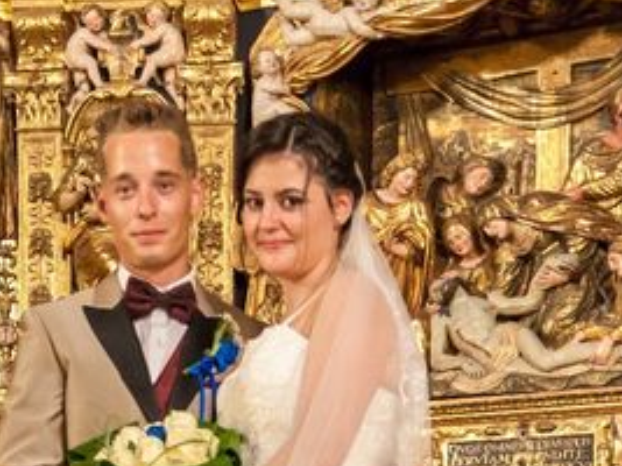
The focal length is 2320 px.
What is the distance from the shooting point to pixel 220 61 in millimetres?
12814

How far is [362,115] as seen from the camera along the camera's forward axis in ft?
42.8

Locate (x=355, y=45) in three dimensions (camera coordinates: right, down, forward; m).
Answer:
(0.24, -1.01, 12.54)

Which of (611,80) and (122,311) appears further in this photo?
(611,80)

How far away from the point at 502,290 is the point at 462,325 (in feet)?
0.94

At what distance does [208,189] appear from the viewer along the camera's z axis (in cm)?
1275

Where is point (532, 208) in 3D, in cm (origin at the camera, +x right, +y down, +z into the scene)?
(115, -13, 1208)

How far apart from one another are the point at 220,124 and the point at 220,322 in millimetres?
7757

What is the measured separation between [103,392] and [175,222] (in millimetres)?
394

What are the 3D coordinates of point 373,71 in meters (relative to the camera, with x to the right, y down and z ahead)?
(0.35, -0.91, 13.03)

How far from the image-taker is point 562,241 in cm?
1198

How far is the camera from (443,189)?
1247 centimetres

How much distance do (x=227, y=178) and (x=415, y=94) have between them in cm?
115

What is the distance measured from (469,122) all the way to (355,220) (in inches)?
309

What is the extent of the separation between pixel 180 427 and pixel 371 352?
41 centimetres

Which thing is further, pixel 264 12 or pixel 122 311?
pixel 264 12

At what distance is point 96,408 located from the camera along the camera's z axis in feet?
16.2

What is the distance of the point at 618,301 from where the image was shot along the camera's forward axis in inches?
455

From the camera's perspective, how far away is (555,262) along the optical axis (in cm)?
1186

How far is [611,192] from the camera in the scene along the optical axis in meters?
11.9
